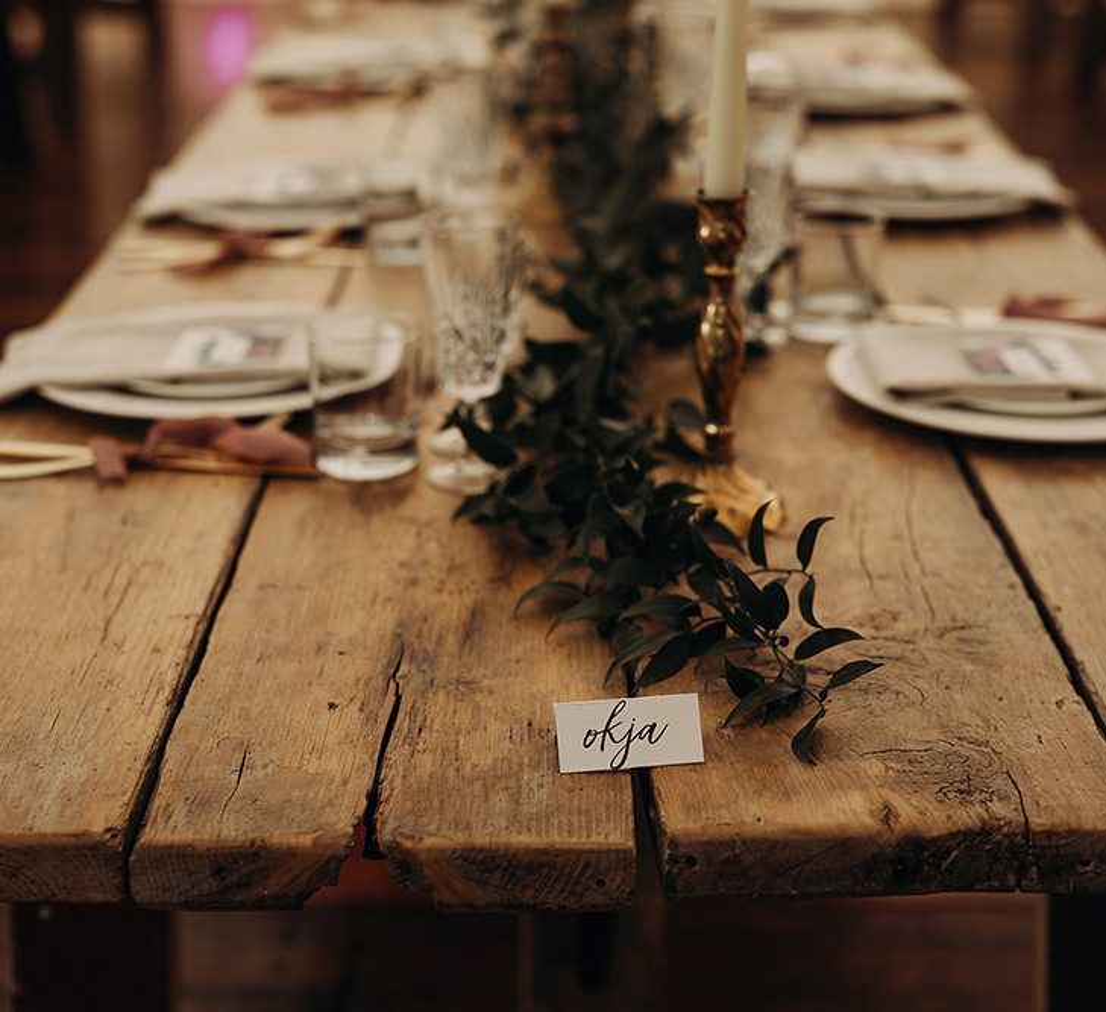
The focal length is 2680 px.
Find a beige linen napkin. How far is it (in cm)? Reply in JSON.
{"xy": [926, 175], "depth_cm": 262.7}
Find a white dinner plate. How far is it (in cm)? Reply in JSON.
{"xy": [169, 405], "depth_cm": 199.2}
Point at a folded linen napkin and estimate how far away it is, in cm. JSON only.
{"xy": [282, 194], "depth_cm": 253.9}
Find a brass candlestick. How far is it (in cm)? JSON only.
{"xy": [725, 367], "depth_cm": 176.8}
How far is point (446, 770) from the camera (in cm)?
155.5
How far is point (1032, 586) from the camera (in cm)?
175.6
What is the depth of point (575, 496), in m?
1.788
